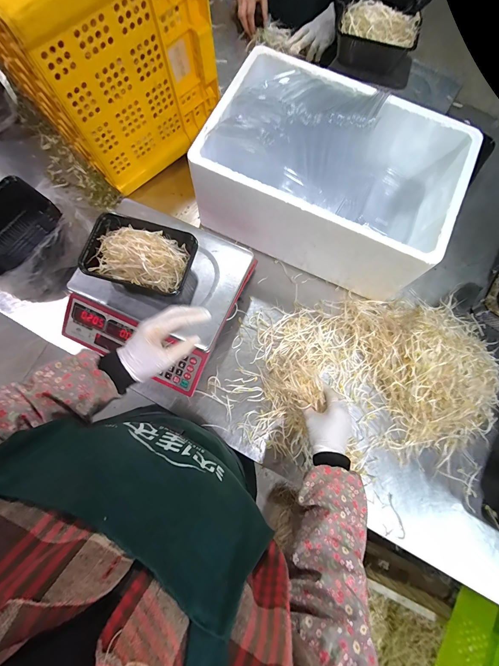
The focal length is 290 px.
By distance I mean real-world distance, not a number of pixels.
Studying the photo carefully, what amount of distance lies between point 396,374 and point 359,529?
0.30m

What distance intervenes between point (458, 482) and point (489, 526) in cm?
9.4

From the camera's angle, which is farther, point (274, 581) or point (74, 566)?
point (274, 581)

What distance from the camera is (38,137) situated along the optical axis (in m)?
0.73

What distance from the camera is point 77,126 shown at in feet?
1.71

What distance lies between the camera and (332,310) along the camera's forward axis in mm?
649

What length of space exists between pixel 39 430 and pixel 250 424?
14.95 inches

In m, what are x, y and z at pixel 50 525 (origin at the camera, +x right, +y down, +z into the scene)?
(-0.151, 0.146, 0.216)

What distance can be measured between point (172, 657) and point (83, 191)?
83.7cm

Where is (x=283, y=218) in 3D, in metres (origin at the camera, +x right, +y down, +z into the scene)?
(0.064, -0.218, 0.544)

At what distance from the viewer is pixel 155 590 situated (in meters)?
0.21

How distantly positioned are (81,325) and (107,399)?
10.24 inches

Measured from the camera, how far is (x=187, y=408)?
1.958 ft

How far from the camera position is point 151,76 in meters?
0.54

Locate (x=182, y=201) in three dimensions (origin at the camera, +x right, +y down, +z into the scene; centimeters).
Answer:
(-16.7, -32.8, 71.3)

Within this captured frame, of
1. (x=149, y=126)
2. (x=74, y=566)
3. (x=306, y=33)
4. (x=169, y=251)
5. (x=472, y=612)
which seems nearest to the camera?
(x=74, y=566)

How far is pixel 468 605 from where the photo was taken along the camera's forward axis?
2.282 feet

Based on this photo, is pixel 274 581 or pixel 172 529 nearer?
pixel 172 529

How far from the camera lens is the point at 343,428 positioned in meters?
0.48

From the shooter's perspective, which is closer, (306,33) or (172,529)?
(172,529)

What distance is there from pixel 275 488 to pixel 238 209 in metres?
1.20

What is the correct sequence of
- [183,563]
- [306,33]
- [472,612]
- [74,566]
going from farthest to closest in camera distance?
[306,33], [472,612], [183,563], [74,566]

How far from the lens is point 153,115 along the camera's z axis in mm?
607
